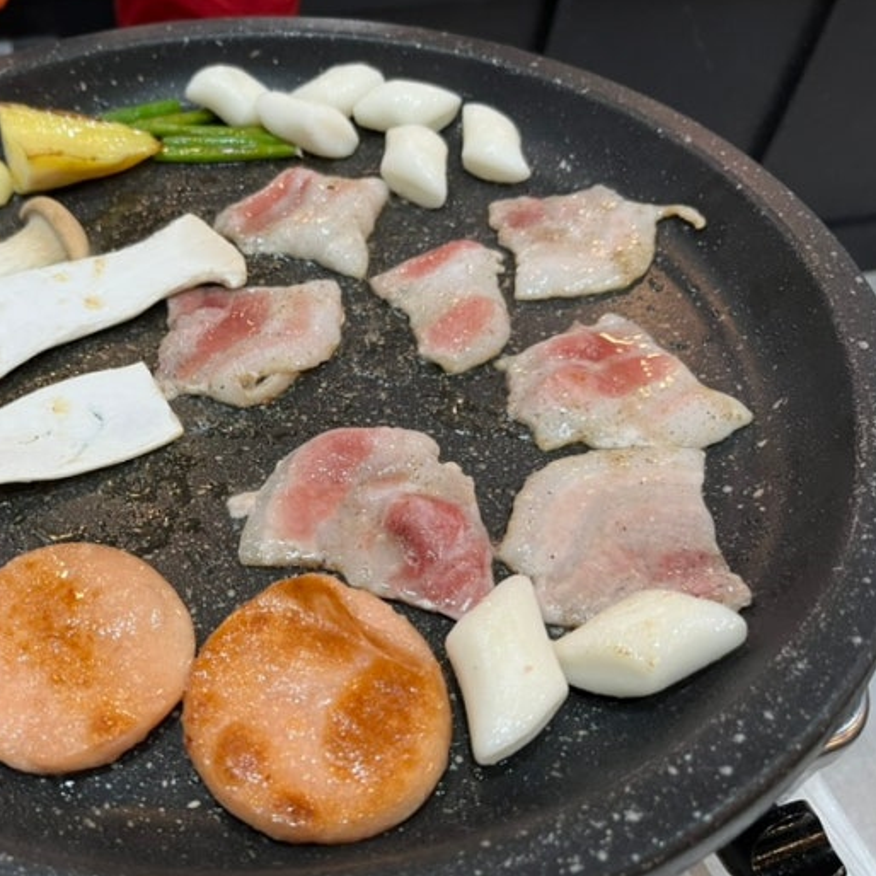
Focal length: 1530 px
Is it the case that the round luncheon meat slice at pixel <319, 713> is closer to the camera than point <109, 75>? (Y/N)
Y.
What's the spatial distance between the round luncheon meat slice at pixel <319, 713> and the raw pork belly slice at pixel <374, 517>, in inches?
3.2 in.
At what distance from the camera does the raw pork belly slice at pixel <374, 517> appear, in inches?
20.0 in.
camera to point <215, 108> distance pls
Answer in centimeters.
66.1 cm.
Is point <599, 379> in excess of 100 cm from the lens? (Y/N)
N.
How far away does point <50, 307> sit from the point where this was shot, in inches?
22.4 in.
